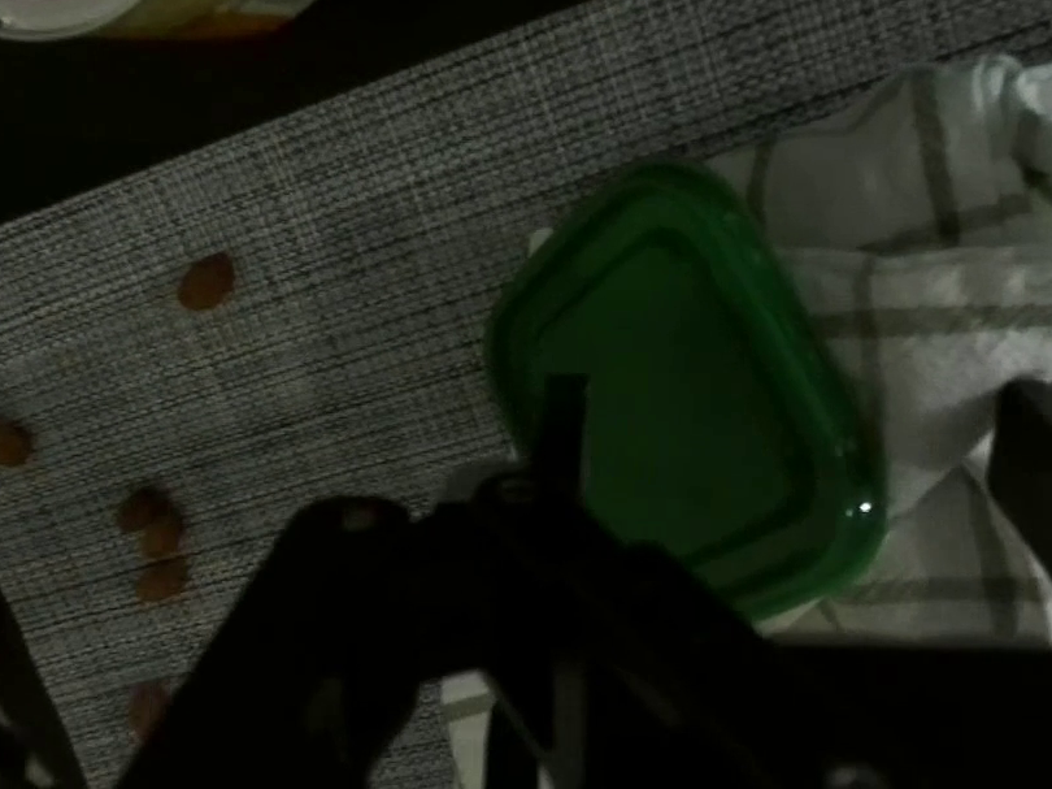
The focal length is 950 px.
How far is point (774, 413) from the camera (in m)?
0.17
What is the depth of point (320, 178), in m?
0.24
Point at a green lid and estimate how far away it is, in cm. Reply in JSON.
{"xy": [650, 303], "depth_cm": 18.2}
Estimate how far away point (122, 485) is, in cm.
27.4
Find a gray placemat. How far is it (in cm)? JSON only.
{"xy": [291, 397], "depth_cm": 25.5}
